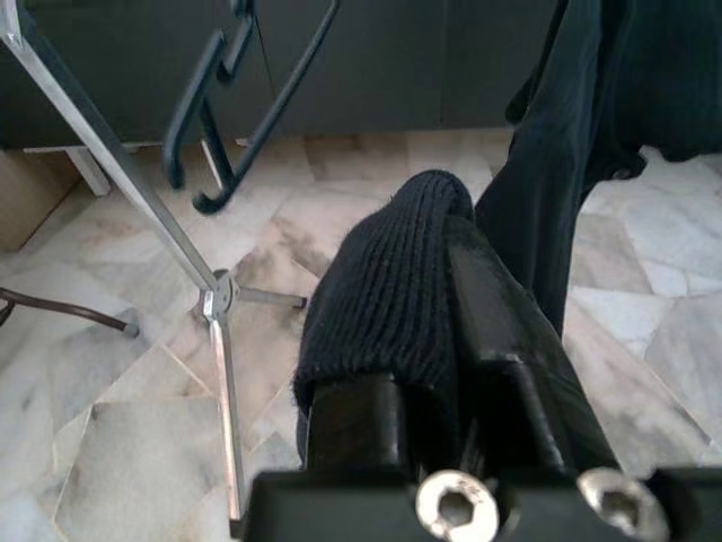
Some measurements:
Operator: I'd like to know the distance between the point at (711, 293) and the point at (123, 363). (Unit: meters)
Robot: Approximately 1.205 m
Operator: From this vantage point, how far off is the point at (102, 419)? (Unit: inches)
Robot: Approximately 33.1 in
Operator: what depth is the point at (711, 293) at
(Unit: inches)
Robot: Approximately 35.9 in
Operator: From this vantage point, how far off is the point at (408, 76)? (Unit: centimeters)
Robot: Approximately 93.9 cm
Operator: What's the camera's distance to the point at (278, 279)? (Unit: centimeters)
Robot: Approximately 105.7 cm
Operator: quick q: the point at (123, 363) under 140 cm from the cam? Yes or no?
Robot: Yes
